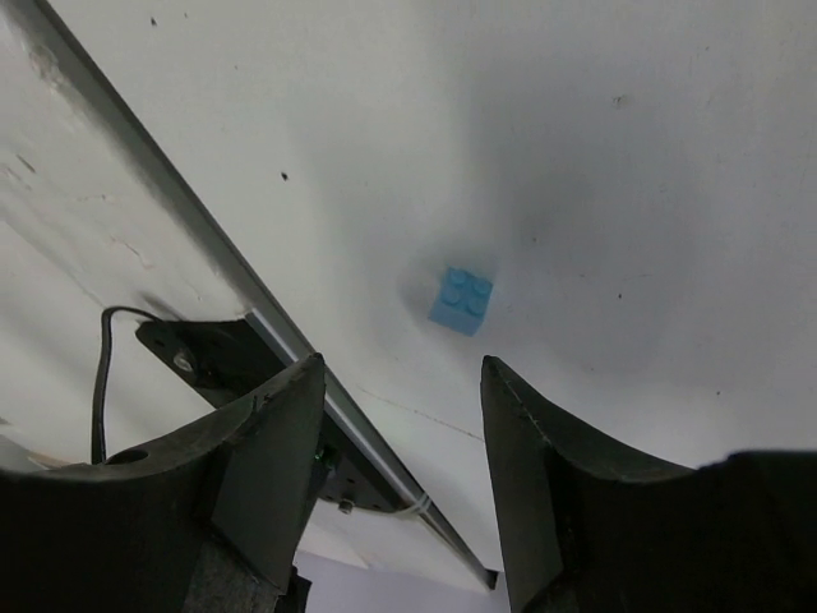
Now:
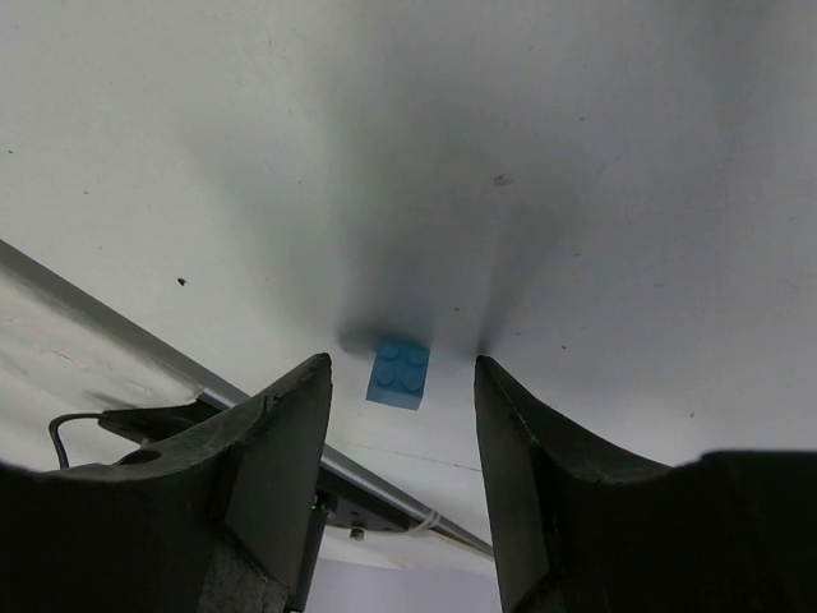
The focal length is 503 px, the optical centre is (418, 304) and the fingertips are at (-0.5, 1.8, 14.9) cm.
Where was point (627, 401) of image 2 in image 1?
[663, 369]
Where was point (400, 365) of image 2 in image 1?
[466, 290]
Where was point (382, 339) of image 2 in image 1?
[451, 268]
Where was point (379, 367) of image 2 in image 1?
[447, 288]
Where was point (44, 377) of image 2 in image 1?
[103, 271]
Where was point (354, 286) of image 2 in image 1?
[447, 203]
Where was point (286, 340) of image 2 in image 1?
[358, 258]
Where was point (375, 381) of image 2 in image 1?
[442, 299]
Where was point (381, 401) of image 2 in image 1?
[441, 322]
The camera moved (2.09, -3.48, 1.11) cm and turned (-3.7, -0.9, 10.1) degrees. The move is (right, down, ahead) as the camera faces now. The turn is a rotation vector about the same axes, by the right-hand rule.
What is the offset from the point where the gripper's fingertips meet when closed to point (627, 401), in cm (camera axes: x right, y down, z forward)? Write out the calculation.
Same point in image 1: (663, 369)
Lens distortion: small
Corrected for the turn = (663, 369) rotated by (3.7, 0.9, -10.1) degrees = (677, 292)
Shift in y = 292 - 401 = -109 px
Pixels from centre = 292 - 304 = -12 px
Depth = (focal length × move down - pixels from centre × move ahead) / shift = (503 × (-3.48) - (-12) × 1.11) / (-109) = (-1750.44 - (-13.32)) / (-109) = -1737.12 / (-109) = 15.9 cm
Right of the camera = (x - centre x) × depth / focal length = (627 - 418) × 15.9 / 503 = 6.6 cm
Down from the camera = (y - centre y) × depth / focal length = (401 - 304) × 15.9 / 503 = 3.1 cm
Offset = (right, down, depth) - fingertips = (6.6, 3.1, 15.9) - (-0.5, 1.8, 14.9) = (7.1, 1.3, 1.0) cm
Between the fingers? no
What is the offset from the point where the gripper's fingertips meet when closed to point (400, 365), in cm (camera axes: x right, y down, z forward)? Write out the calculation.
Same point in image 1: (466, 290)
Lens distortion: small
Corrected for the turn = (466, 290) rotated by (3.7, 0.9, -10.1) degrees = (468, 249)
Shift in y = 249 - 365 = -116 px
Pixels from centre = 249 - 304 = -55 px
Depth = (focal length × move down - pixels from centre × move ahead) / shift = (503 × (-3.48) - (-55) × 1.11) / (-116) = (-1750.44 - (-61.05)) / (-116) = -1689.39 / (-116) = 14.6 cm
Right of the camera = (x - centre x) × depth / focal length = (400 - 418) × 14.6 / 503 = -0.5 cm
Down from the camera = (y - centre y) × depth / focal length = (365 - 304) × 14.6 / 503 = 1.8 cm
Offset = (right, down, depth) - fingertips = (-0.5, 1.8, 14.6) - (-0.5, 1.8, 14.9) = (0.0, 0.0, -0.3) cm
Between the fingers? yes
